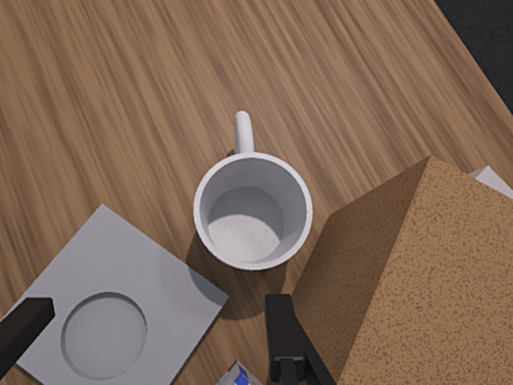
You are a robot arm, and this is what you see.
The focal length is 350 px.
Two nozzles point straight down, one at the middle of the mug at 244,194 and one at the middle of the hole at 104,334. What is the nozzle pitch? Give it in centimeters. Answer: 11.7 cm
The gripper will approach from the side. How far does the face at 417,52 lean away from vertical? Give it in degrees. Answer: 90 deg
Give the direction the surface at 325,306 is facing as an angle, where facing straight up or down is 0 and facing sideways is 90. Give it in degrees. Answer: 90 deg
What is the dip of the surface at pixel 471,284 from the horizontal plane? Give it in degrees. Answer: 0 deg
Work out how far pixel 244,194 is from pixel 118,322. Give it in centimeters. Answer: 12.2 cm
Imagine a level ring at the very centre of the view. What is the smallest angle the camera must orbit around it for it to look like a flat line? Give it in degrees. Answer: 74 deg
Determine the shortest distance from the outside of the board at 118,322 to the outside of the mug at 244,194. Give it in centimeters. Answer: 1.6 cm
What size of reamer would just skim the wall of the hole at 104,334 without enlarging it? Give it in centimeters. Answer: 5.2 cm
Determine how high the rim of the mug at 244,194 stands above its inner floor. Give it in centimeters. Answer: 5.2 cm
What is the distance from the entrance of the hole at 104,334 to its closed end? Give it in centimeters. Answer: 0.7 cm
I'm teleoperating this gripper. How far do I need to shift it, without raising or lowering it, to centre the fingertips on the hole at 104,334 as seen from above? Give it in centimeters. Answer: 5.9 cm
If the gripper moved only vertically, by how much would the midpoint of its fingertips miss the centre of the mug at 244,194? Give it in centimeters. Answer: 6.1 cm
